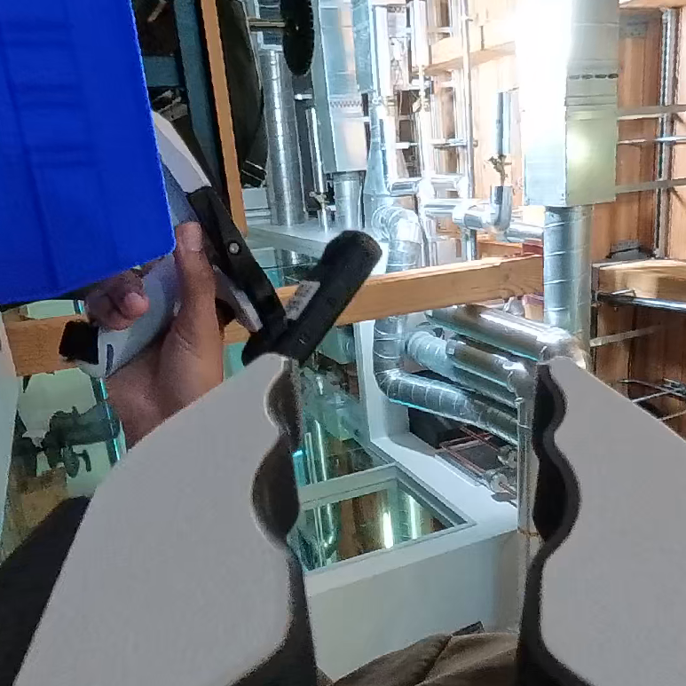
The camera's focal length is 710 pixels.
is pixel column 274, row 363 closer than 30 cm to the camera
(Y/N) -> Y
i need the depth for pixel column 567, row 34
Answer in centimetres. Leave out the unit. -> 274
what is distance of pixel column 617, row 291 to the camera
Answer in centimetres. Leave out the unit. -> 327
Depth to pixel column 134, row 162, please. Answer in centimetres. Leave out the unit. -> 33
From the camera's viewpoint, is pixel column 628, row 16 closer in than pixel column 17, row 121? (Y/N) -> N
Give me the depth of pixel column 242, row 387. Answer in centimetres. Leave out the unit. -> 12
